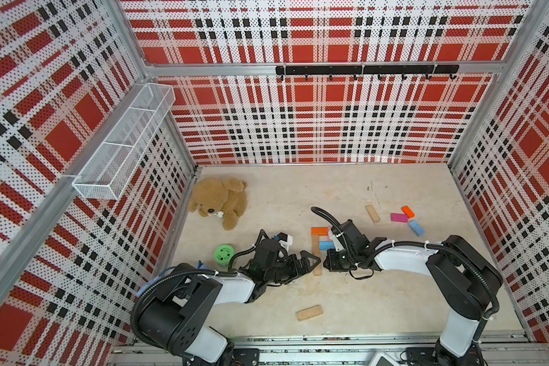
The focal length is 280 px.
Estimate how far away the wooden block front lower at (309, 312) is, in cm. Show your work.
True span ≈ 8.3 cm
Opposite edges: (296, 316), (322, 309)
Span in pixels = √((322 − 296)² + (316 − 309)²) = 27 px
Distance = focal length × true span / span in pixels = 280 × 8.3 / 27 = 86.1 cm
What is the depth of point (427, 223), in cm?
103.9
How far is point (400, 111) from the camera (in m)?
1.077
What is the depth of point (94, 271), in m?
0.713
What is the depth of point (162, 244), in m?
1.043
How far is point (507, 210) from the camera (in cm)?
93.6
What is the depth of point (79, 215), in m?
0.672
